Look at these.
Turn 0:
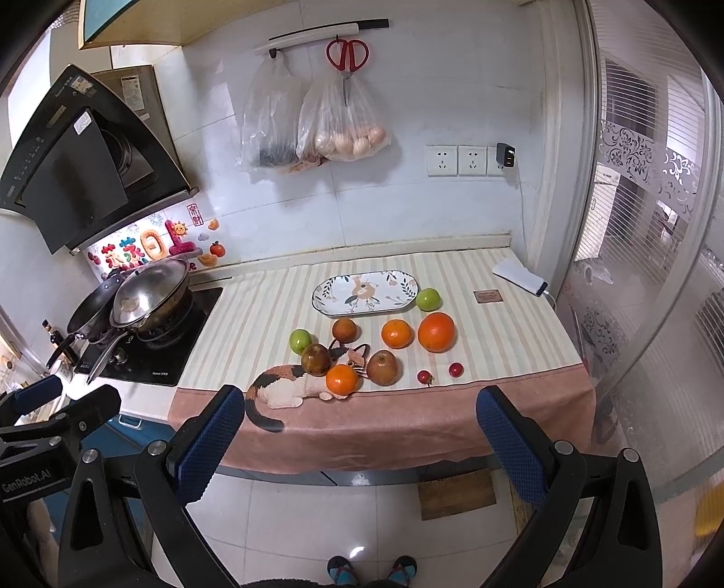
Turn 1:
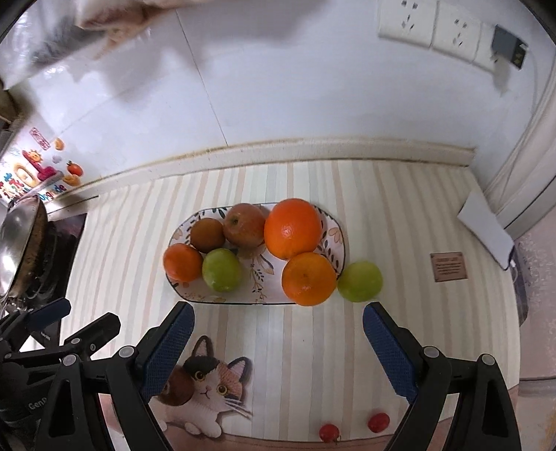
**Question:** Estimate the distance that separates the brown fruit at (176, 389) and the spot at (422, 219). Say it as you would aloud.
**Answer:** Eighteen inches.

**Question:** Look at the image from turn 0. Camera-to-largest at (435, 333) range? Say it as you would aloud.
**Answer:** Twenty-two inches.

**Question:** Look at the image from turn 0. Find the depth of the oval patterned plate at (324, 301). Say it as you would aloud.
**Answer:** Thirty inches.

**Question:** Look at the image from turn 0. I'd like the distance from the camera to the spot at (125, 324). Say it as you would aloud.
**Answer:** Twenty-three inches.

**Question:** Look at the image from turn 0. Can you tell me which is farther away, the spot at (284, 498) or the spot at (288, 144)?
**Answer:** The spot at (284, 498).

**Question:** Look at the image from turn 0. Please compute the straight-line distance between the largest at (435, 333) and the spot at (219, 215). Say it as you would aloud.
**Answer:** Twenty-nine inches.

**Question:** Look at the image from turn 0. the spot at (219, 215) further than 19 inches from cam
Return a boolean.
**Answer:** True

